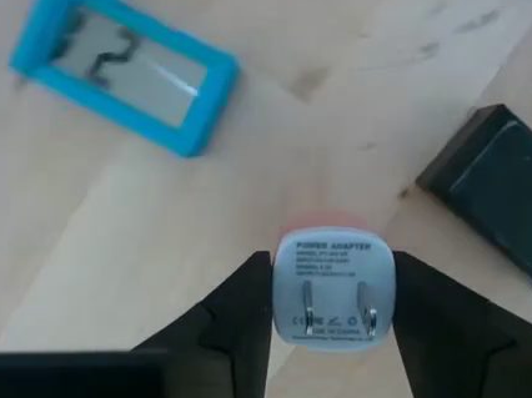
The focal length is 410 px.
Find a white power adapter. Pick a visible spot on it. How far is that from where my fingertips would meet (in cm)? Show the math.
Where the fingertips would meet: pixel (328, 265), depth ~ 11.0 cm
White power adapter: pixel (332, 263), depth ~ 9.3 cm
Forward = object depth - fingertip depth = 9.3 - 11.0 = -1.7 cm
Right of the fingertips ~ 0.0 cm
Down from the fingertips ~ -0.3 cm
Distance = sqrt(forward**2 + right**2 + down**2) = sqrt((-1.7)**2 + 0.0**2 + (-0.3)**2) = 1.7 cm
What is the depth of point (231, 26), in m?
0.132
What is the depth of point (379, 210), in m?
0.139
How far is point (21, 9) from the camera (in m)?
0.132
